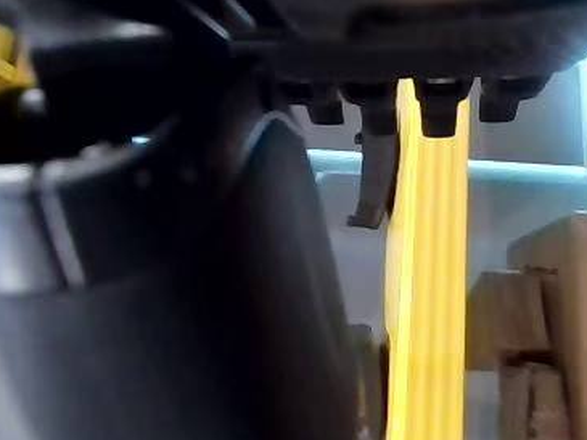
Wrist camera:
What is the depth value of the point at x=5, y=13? Roughly 57mm
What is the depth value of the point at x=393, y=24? Roughly 56mm
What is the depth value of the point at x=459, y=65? Roughly 69mm
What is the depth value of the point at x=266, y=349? Roughly 64mm
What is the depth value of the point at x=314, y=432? Roughly 73mm
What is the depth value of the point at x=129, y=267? Roughly 52mm
